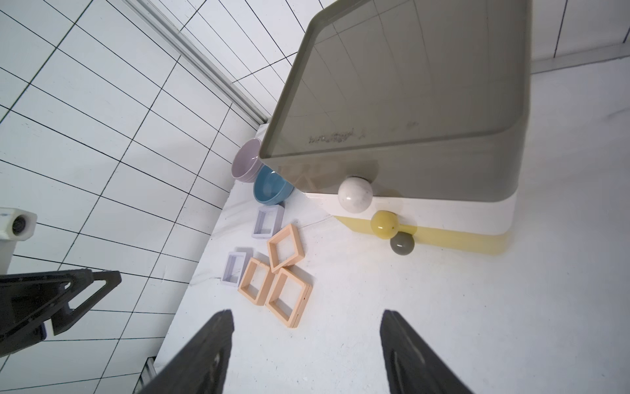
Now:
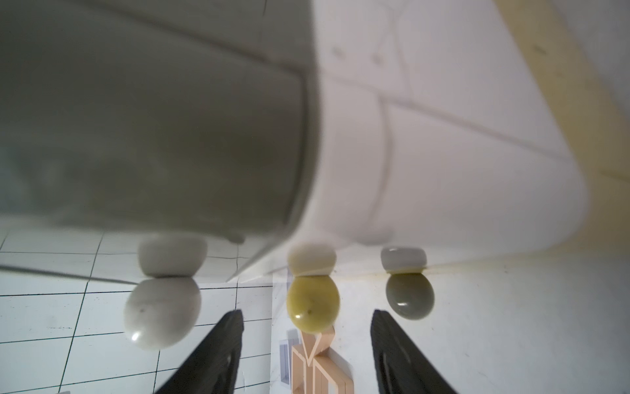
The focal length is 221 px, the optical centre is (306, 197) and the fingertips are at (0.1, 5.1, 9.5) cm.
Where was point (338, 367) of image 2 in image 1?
[300, 278]
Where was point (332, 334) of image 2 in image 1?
[303, 256]
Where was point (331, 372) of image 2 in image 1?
[297, 278]
